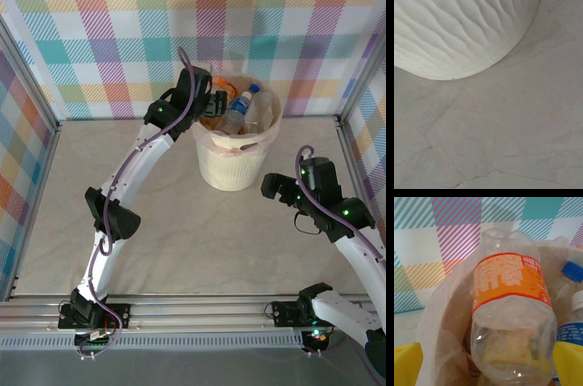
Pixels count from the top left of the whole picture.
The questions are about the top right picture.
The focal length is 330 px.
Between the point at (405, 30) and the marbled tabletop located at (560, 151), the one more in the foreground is the point at (405, 30).
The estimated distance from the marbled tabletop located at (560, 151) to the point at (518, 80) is 8.8 centimeters.
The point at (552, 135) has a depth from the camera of 33.5 centimeters.
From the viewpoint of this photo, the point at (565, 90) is 34.2 centimeters away.
